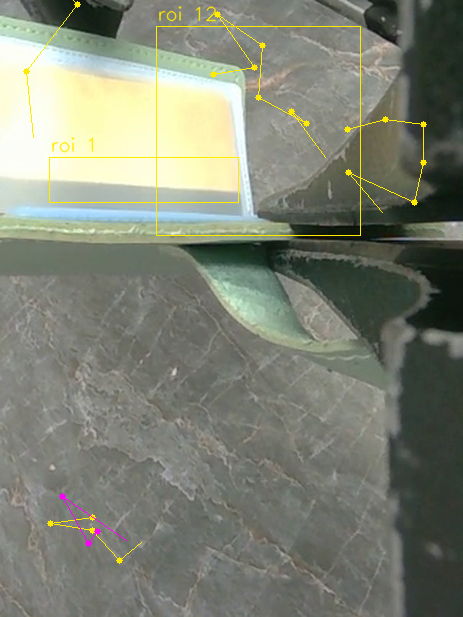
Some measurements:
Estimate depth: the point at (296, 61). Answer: I'd say 39.2 centimeters.
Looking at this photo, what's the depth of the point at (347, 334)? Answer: About 29.9 centimeters from the camera.
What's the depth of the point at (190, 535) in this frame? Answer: 27.9 centimeters.
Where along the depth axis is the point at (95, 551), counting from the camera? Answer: 28.9 centimeters from the camera.
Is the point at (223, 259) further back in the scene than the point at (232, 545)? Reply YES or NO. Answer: NO
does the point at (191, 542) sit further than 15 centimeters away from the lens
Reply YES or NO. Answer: YES
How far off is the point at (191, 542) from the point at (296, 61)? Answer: Around 29.0 centimeters.
